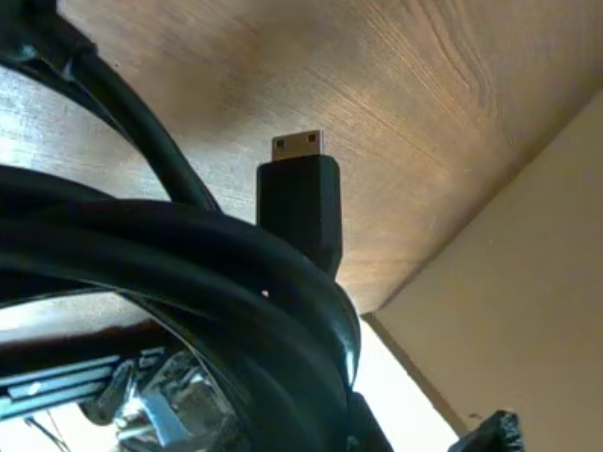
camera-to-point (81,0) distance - 19.2 centimetres
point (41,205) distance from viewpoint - 7.4 centimetres
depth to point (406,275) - 90.5 centimetres
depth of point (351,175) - 44.8 centimetres
